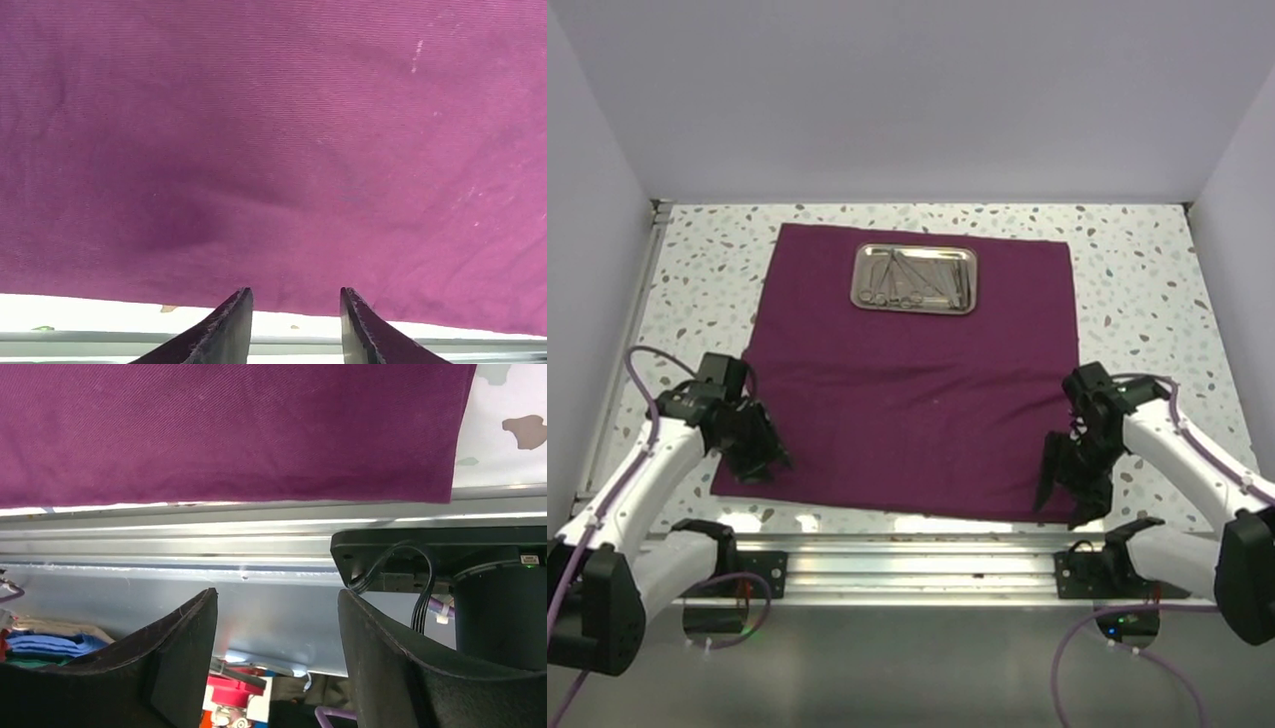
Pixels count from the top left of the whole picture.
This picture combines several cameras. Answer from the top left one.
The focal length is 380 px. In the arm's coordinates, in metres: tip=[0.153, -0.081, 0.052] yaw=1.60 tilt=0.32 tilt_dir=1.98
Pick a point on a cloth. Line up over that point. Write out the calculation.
Cloth: pixel (312, 137)
Where the gripper would land: (272, 222)
Gap right in the image ~ 0.019 m
Gap up in the image ~ 0.041 m
Image right, in the arm's axes = (cos(yaw), sin(yaw)) = (cos(1.60), sin(1.60)) = (-0.029, 1.000)
Image up, in the arm's axes = (-sin(yaw), cos(yaw)) = (-1.000, -0.029)
Move = gap right * image right + gap up * image up = 0.019 * (-0.029, 1.000) + 0.041 * (-1.000, -0.029) = (-0.042, 0.018) m
Goal = tip + move = (0.153, -0.081) + (-0.042, 0.018) = (0.111, -0.063) m
Distance to move = sqrt((-0.042)**2 + 0.018**2) = 0.046 m
Lined up to begin with (within 0.02 m)? 0.046 >= 0.02, so no
